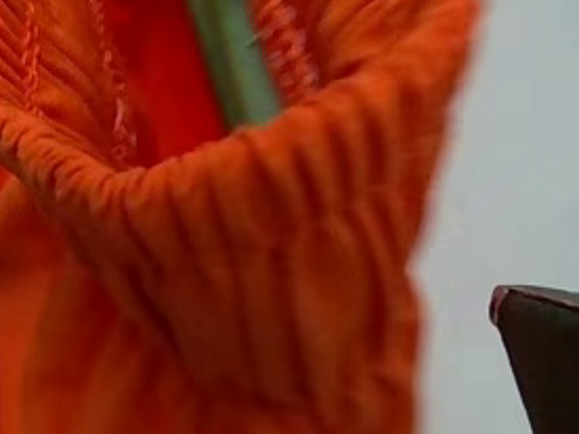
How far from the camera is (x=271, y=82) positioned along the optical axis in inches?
5.08

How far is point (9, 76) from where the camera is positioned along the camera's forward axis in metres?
0.099

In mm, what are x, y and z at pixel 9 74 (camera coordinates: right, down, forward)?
(-35, -18, 100)

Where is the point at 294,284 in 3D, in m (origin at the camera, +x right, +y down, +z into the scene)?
(0.000, 0.007, 0.087)

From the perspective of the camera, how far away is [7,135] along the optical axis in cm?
8.0

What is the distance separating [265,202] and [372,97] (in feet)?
0.048

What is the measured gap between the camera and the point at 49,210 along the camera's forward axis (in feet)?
0.263

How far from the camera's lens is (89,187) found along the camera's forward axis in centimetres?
7.6

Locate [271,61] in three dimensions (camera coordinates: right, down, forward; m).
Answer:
(-0.003, -0.025, 0.135)

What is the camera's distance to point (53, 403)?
10.1 centimetres

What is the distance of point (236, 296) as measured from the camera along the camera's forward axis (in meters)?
0.086

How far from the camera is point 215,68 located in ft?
0.440

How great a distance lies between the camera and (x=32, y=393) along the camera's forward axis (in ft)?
0.331
